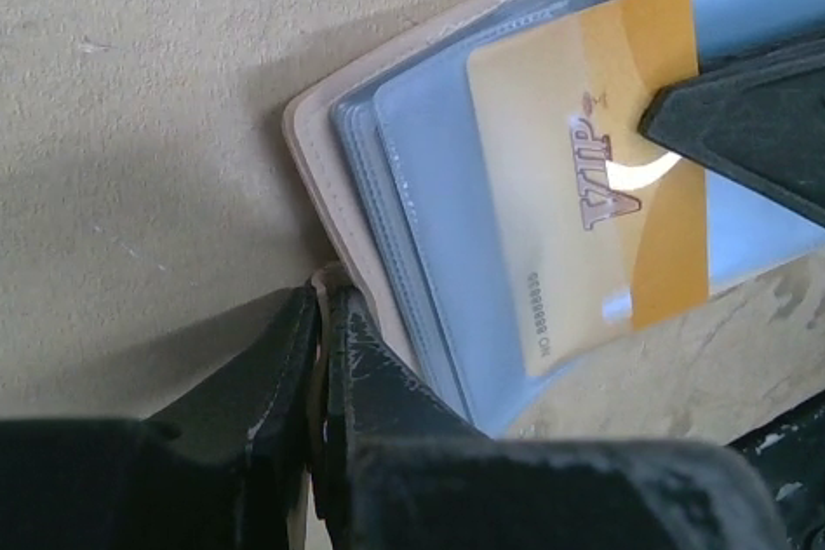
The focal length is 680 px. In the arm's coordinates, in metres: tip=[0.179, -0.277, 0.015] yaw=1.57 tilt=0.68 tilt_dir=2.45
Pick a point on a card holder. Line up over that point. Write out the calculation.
Card holder: at (399, 155)
Where the gripper would land: (316, 291)
Gap right in the picture ≈ 0.010 m
Gap up in the picture ≈ 0.035 m
Picture right, in the arm's axes = (cos(yaw), sin(yaw)) = (cos(1.57), sin(1.57)) = (0.001, 1.000)
Picture up, in the arm's axes = (-sin(yaw), cos(yaw)) = (-1.000, 0.001)
Move = gap right * picture right + gap up * picture up = 0.010 * (0.001, 1.000) + 0.035 * (-1.000, 0.001) = (-0.035, 0.010) m
Goal = tip + move = (0.179, -0.277) + (-0.035, 0.010) = (0.144, -0.267) m
Distance to move = sqrt((-0.035)^2 + 0.010^2) = 0.036 m
Already lined up (within 0.02 m)? 0.036 >= 0.02, so no
